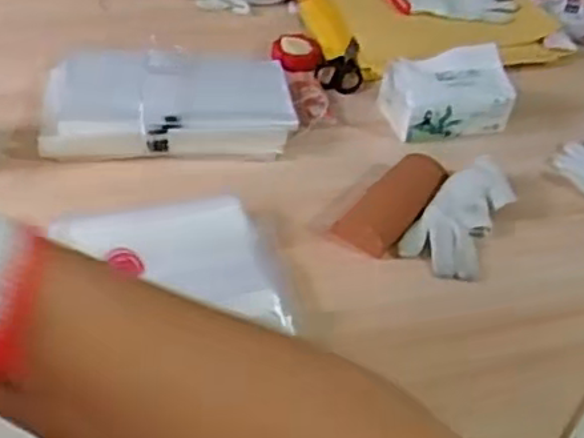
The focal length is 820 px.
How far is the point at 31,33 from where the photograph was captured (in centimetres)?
113.2

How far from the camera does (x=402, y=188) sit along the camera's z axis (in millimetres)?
920

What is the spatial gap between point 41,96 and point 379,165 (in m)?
0.427

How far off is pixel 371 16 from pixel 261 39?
0.549ft

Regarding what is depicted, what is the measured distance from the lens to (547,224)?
98.8 cm

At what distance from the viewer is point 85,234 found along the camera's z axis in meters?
0.833

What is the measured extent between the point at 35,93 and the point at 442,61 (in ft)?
1.673

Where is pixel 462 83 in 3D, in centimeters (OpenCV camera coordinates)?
(20.7, -16.6, 101.7)

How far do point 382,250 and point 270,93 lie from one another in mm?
251

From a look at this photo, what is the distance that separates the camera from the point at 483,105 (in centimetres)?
101.8

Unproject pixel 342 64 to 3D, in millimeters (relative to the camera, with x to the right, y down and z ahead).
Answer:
(70, -214, 1145)

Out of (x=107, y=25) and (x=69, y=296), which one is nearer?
(x=69, y=296)

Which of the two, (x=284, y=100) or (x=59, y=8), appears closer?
(x=284, y=100)

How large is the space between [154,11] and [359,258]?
54.9cm

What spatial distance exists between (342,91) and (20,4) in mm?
480

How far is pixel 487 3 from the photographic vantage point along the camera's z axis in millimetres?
1246

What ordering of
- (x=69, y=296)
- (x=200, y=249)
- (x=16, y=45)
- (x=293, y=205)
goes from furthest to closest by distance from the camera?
(x=16, y=45) > (x=293, y=205) > (x=200, y=249) > (x=69, y=296)

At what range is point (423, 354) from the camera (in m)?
0.830

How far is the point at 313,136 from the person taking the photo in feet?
3.397

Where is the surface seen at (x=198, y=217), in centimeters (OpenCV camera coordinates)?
(-9.9, -0.1, 87.0)

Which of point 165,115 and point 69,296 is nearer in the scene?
point 69,296

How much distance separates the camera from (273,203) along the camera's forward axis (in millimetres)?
951

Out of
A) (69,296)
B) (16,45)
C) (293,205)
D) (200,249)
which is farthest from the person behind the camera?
(16,45)
